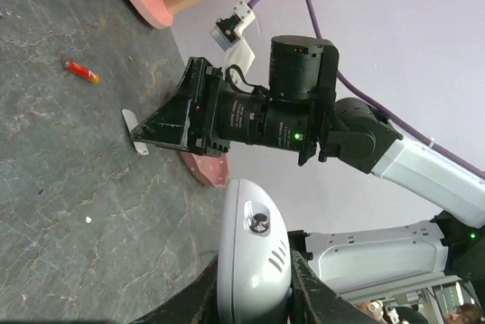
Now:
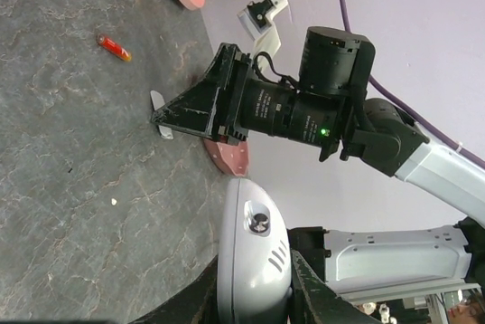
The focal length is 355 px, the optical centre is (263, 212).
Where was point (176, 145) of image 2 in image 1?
[151, 160]
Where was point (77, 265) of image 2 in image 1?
[52, 284]
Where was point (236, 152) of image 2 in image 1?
[215, 164]
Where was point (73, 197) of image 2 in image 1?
[45, 218]
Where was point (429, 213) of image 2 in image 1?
[411, 208]
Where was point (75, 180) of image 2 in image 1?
[46, 201]
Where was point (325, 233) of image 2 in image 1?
[306, 236]
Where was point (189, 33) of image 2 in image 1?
[159, 52]
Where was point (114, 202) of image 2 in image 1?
[88, 220]
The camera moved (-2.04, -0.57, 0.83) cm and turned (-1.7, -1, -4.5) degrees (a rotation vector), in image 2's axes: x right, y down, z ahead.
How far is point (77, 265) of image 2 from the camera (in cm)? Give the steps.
In image 1: (52, 284)
Lens distortion: small
Corrected for the turn = (52, 284) rotated by (1.7, 1, 4.5) degrees = (57, 256)
Parallax in x = 57 − 77 = -20 px
Pixels from centre = 57 − 263 = -206 px
Depth = (focal length × move right − pixels from centre × move ahead) / parallax = (355 × (-2.04) − (-206) × 0.83) / (-20) = (-724.2 − (-170.98)) / (-20) = -553.22 / (-20) = 27.7 cm
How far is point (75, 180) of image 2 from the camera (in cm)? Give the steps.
In image 1: (46, 201)
Lens distortion: small
Corrected for the turn = (46, 201) rotated by (1.7, 1, 4.5) degrees = (56, 174)
Parallax in x = 56 − 75 = -19 px
Pixels from centre = 56 − 263 = -207 px
Depth = (focal length × move right − pixels from centre × move ahead) / parallax = (355 × (-2.04) − (-207) × 0.83) / (-19) = (-724.2 − (-171.81)) / (-19) = -552.39 / (-19) = 29.1 cm
